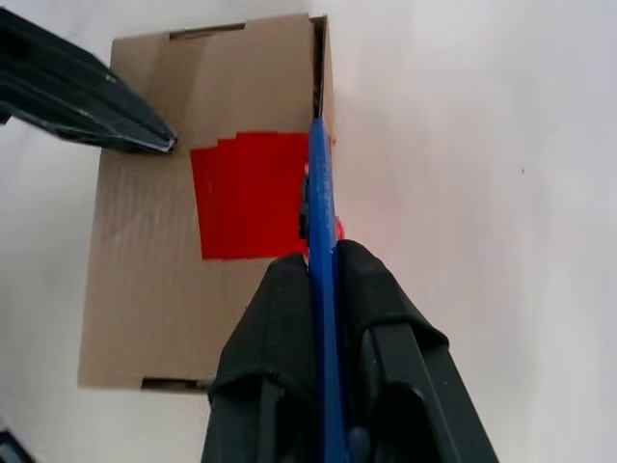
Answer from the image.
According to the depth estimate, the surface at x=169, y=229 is 131 mm from the camera.
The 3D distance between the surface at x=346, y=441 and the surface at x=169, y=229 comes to 95 mm.
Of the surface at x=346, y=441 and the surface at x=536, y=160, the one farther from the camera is the surface at x=536, y=160.
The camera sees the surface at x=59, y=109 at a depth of 121 mm.
